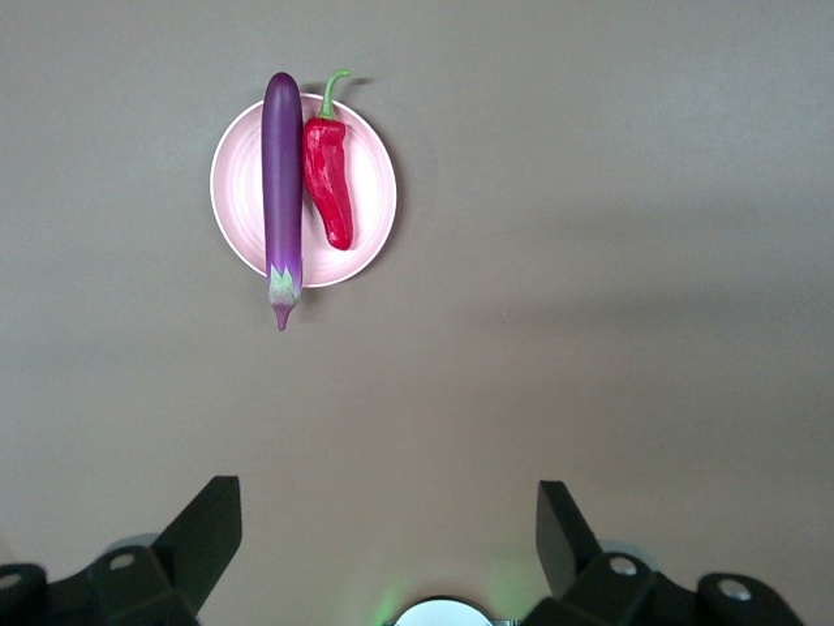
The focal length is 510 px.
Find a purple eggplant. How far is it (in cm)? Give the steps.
Position in the image: (282, 124)
Edges: (282, 73), (282, 329)
Size in the image = 329 − 73 = 256 px
Physical size ≈ 25.1 cm
Distance from the camera = focal length × physical size / size in the image = 510 × 25.1 / 256 = 50.0 cm
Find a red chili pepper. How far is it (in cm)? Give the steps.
Position in the image: (322, 142)
Edges: (325, 85), (328, 242)
Size in the image = √((328 − 325)² + (242 − 85)²) = 157 px
Physical size ≈ 15.3 cm
Distance from the camera = focal length × physical size / size in the image = 510 × 15.3 / 157 = 49.7 cm
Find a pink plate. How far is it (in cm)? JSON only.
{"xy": [236, 166], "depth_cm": 54.2}
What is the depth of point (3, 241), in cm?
59.0
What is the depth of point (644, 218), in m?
0.539
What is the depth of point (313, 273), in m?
0.564
